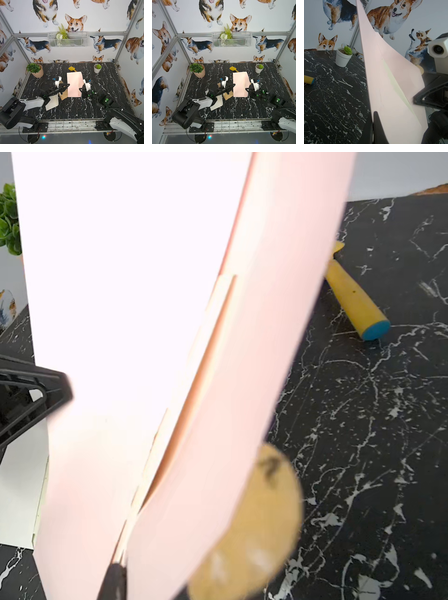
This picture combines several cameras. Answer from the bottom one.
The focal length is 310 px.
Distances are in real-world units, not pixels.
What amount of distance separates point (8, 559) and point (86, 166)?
14.91 inches

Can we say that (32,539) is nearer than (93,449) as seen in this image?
No

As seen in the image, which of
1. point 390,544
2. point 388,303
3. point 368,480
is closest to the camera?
point 390,544

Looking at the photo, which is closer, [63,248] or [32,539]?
[63,248]

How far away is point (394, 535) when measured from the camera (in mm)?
278

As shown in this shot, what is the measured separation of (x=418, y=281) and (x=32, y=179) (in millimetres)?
400

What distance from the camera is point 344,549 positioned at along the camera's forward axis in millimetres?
275

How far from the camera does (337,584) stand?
26.1 centimetres

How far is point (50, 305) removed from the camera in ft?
0.523

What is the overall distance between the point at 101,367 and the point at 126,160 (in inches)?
3.18

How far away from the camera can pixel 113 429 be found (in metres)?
0.137

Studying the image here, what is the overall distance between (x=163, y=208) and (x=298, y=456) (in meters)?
0.261

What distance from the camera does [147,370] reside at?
0.125 m

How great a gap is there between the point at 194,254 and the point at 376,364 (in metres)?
0.305

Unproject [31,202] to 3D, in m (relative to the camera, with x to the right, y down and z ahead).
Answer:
(-0.103, -0.088, 0.153)

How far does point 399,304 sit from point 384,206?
0.175 m

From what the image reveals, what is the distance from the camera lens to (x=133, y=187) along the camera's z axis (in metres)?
0.121

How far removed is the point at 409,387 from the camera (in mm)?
349

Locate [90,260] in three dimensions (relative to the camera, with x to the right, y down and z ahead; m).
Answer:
(-0.065, -0.053, 0.145)

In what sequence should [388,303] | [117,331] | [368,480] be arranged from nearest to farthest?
1. [117,331]
2. [368,480]
3. [388,303]

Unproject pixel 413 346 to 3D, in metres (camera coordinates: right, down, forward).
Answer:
(0.171, -0.024, 0.374)

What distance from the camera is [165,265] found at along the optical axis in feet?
0.382

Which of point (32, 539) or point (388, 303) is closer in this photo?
point (32, 539)
